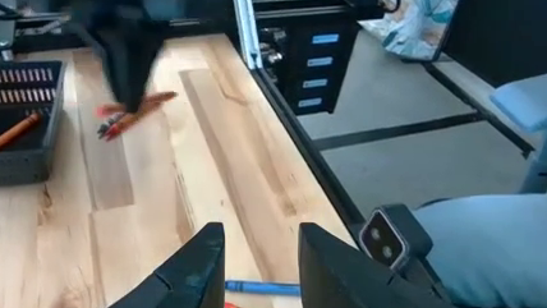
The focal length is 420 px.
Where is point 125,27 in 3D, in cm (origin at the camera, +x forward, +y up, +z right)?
(30.0, 9.4, -10.9)

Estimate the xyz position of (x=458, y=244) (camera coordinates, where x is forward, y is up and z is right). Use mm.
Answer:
(691, -146, 293)

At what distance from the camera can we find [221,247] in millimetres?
91

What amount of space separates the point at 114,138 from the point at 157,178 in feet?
0.260

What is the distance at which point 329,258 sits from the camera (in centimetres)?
8.3

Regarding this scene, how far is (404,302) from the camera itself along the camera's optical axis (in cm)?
6.6

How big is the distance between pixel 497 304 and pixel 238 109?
0.526 m

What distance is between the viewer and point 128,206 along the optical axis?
0.374 m

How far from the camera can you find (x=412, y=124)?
1948 millimetres

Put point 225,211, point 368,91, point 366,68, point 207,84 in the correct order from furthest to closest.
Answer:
1. point 366,68
2. point 368,91
3. point 207,84
4. point 225,211

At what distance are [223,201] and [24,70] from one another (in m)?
0.271

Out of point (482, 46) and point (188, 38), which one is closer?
point (188, 38)

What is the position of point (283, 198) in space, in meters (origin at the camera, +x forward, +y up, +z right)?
(0.410, -0.044, 0.008)

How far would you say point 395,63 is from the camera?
2340 millimetres

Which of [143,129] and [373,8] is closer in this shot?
[143,129]

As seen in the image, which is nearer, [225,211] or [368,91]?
[225,211]

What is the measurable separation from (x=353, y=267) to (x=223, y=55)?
54.6 centimetres

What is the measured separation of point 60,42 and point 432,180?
148.4 cm

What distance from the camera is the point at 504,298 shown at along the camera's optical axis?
67.9cm

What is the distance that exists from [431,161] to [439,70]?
76.0 centimetres

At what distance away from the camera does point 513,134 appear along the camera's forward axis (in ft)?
6.538

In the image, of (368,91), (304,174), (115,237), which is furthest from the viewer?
(368,91)

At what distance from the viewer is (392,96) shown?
2.099 meters
